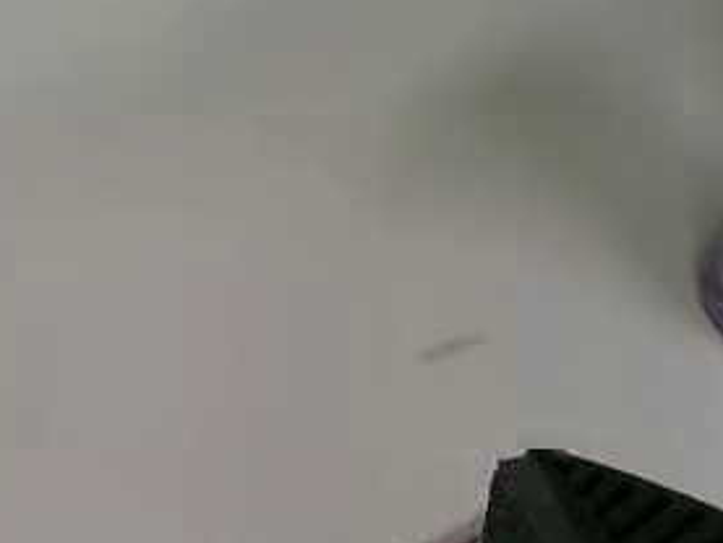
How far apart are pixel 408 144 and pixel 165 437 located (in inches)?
5.72

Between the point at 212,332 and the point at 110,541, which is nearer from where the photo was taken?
the point at 110,541

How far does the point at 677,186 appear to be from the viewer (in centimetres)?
41.1

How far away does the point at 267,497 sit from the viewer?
1.116 feet

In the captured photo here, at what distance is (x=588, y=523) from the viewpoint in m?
0.10

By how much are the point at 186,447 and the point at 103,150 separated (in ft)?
0.39

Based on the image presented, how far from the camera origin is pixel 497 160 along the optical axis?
1.325ft

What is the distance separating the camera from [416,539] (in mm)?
343

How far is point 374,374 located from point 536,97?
0.427 ft

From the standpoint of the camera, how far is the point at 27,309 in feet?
1.16

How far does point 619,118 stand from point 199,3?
0.17 m

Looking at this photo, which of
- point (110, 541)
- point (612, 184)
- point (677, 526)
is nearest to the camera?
point (677, 526)

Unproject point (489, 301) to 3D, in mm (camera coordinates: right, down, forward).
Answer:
(45, 12, 381)

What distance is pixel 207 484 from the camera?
33.9cm

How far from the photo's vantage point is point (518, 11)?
0.43 metres

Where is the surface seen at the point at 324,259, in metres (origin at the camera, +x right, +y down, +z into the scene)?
(-0.014, -0.004, 0.378)

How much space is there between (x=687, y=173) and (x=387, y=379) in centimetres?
14.2

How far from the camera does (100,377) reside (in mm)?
347

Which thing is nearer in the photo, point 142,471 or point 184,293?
point 142,471

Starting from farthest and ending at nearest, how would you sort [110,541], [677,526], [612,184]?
[612,184]
[110,541]
[677,526]

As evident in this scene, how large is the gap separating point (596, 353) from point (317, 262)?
0.341ft

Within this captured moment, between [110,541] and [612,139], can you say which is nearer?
[110,541]

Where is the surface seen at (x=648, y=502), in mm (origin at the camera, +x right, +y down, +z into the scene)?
(29, 23, 107)
